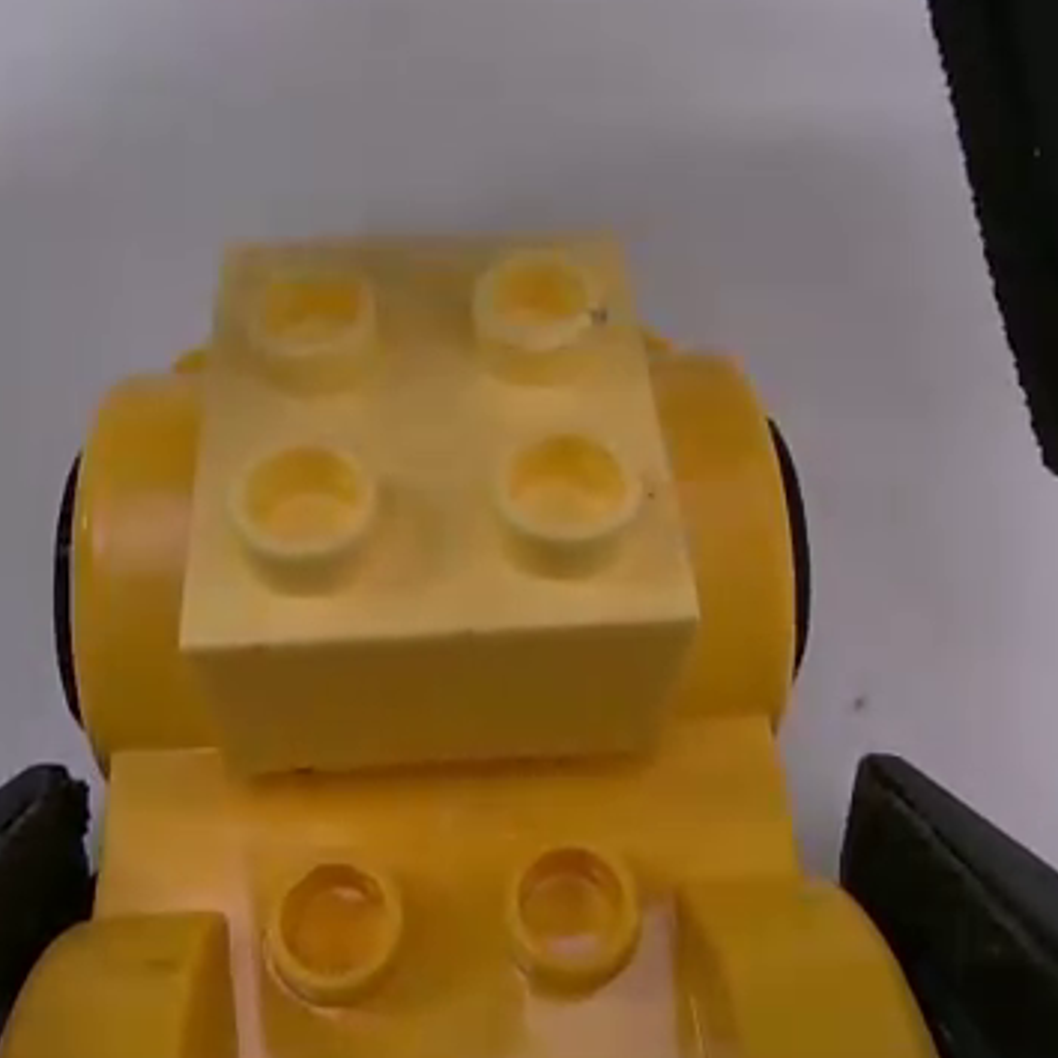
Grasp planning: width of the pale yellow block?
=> To grasp the pale yellow block, the gripper must open about 1.3 inches.
